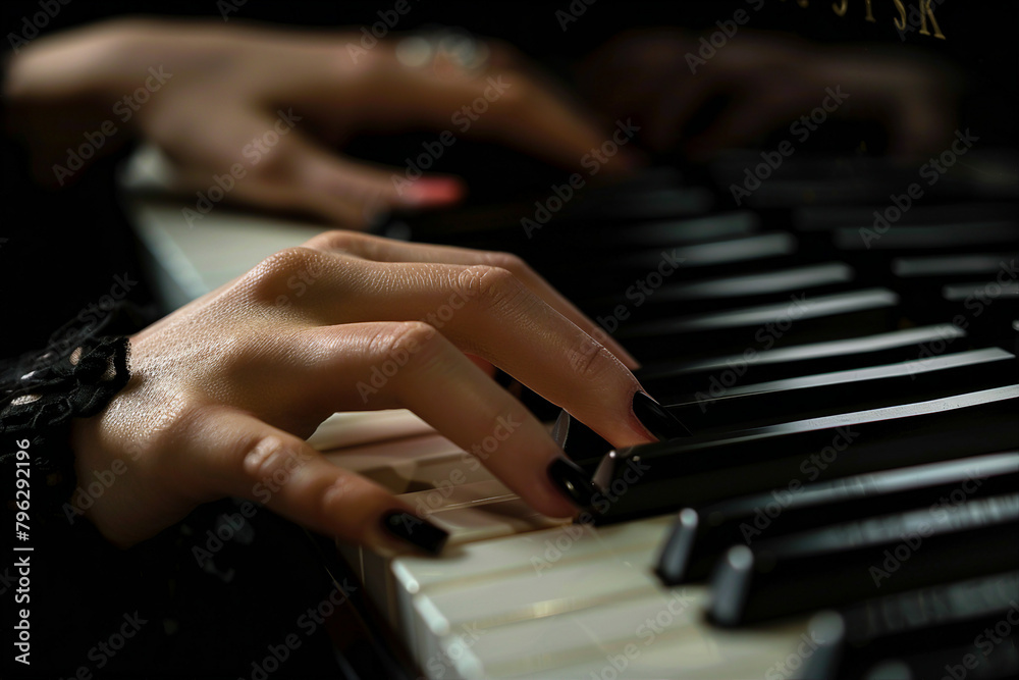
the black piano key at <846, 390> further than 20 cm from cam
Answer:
yes
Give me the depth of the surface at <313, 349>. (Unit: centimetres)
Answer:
about 30.8 cm
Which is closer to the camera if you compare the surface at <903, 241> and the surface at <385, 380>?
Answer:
the surface at <385, 380>
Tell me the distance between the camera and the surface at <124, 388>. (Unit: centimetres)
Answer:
about 32.5 cm
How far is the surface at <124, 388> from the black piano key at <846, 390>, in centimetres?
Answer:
about 17.9 cm
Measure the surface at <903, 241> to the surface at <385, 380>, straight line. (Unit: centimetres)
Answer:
about 18.2 cm
